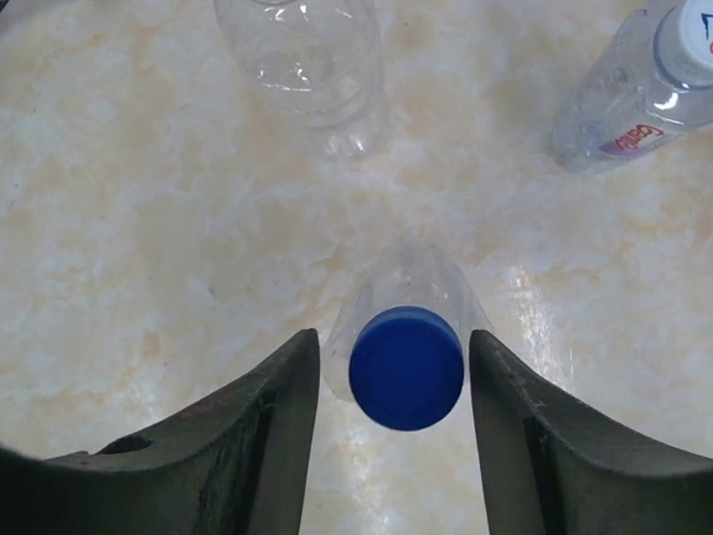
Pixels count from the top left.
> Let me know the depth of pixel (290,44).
20.4 centimeters or so.
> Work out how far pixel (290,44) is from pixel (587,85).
About 14.4 centimeters apart.
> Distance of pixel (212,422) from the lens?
It's roughly 8.5 centimeters from the lens.
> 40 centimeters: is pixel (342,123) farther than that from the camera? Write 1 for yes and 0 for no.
0
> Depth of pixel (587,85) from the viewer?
That's 25.0 centimeters.
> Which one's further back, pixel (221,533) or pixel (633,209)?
Pixel (633,209) is farther.
